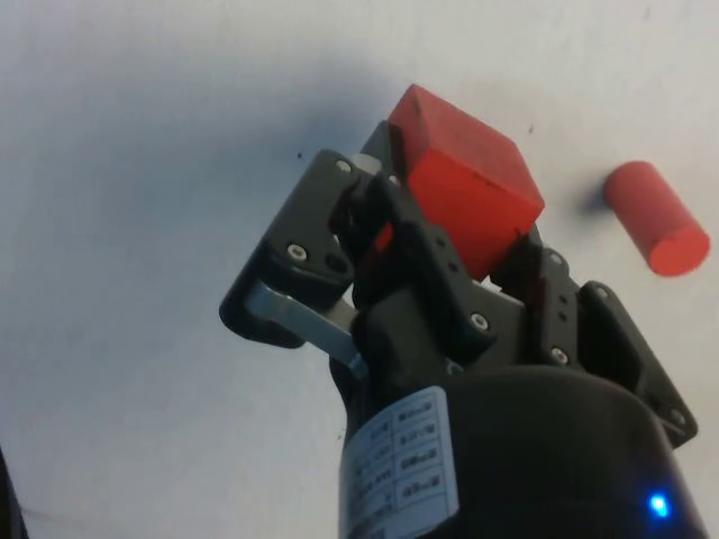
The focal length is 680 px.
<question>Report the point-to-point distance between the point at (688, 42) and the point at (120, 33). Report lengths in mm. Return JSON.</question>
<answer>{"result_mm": 251}</answer>
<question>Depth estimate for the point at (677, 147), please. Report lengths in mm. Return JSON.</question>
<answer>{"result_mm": 352}</answer>
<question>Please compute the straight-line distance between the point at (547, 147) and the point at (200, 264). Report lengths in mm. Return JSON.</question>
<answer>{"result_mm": 191}</answer>
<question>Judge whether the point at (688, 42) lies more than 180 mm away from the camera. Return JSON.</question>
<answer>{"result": true}</answer>
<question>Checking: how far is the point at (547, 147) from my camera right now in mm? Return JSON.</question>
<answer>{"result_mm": 344}</answer>
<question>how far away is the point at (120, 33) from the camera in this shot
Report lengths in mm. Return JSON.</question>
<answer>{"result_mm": 288}</answer>
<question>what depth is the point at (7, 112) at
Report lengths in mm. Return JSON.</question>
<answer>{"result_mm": 305}</answer>
